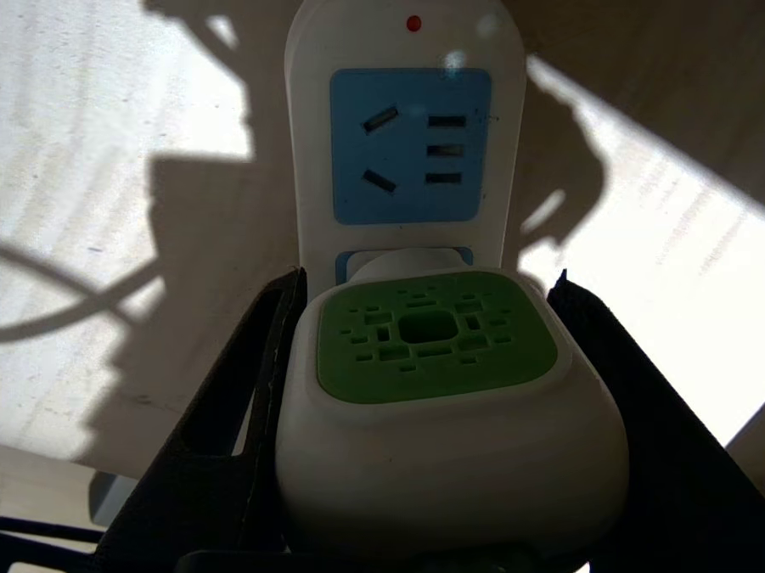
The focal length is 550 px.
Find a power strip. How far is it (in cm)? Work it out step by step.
Position in the image: (402, 66)
Opposite edges: (293, 150), (518, 132)
Size in pixels = √((518 − 293)² + (150 − 132)²) = 226 px
Real size ≈ 4.8 cm
Distance = focal length × real size / size in pixels = 550 × 4.8 / 226 = 11.7 cm
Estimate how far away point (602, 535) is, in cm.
7.3
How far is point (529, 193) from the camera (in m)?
0.177
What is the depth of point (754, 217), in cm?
19.3
